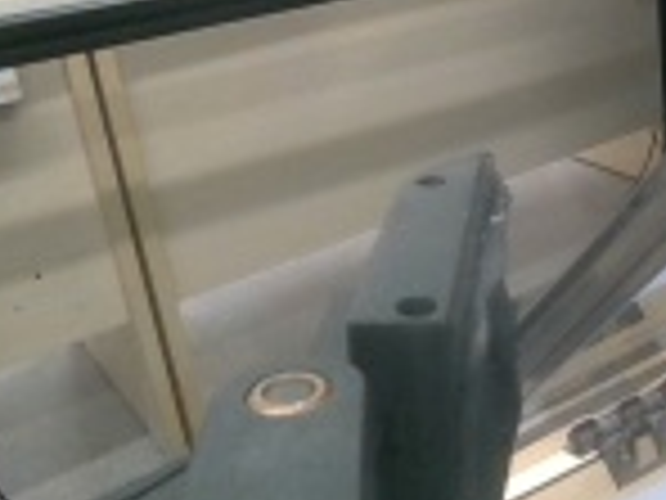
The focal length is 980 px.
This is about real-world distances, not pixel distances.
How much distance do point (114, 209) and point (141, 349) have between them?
21.8 centimetres

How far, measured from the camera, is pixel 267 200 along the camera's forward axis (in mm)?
1483

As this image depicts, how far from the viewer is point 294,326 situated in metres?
1.787

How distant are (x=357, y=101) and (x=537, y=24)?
349 mm

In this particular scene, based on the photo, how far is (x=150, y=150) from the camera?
137.9cm

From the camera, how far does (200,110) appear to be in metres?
1.390

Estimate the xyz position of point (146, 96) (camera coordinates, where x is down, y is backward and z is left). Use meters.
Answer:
(-0.205, -1.350, 0.238)

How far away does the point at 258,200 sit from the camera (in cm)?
147.9

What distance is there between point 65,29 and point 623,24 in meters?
1.085

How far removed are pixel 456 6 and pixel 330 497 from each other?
150.8cm

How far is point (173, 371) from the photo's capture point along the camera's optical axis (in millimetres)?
1504

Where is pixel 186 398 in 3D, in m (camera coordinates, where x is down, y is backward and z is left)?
(0.216, -1.534, 0.205)

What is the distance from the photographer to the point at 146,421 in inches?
62.73

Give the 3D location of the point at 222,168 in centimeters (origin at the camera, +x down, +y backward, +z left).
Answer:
(-11.7, -143.4, 14.8)

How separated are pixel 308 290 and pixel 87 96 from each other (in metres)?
0.698

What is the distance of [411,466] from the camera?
0.261ft

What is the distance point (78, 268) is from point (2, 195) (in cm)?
14.2

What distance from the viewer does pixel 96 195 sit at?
135.3 centimetres
